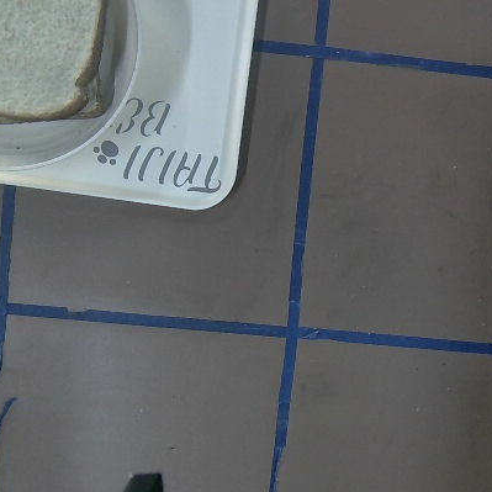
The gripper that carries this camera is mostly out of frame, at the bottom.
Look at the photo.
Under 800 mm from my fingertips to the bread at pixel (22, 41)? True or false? True.
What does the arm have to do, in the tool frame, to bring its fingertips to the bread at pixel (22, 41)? 205 mm left; 203 mm up; 266 mm forward.
